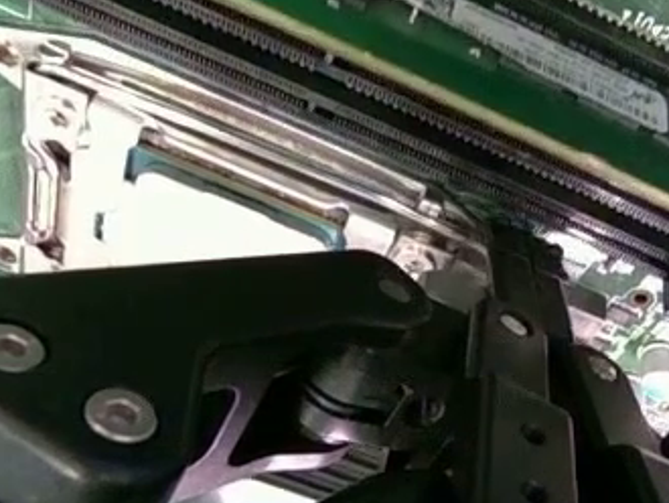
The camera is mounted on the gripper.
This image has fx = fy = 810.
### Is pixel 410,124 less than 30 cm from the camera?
yes

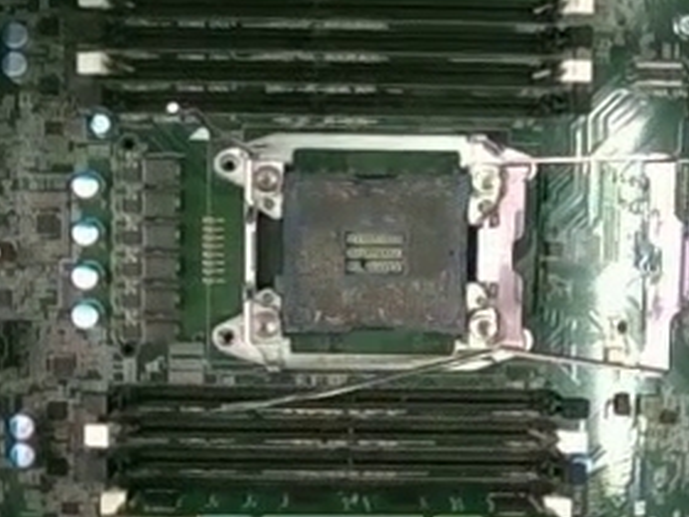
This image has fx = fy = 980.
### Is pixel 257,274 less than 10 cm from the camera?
no

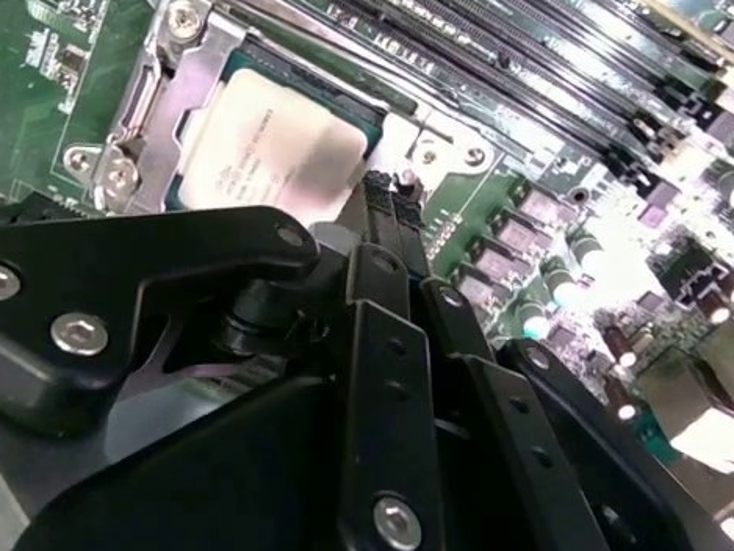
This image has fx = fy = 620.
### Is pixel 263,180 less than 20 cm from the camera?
yes

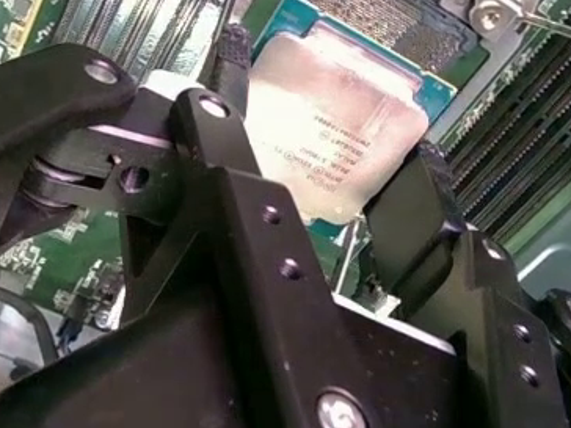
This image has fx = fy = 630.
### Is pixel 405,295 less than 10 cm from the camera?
no

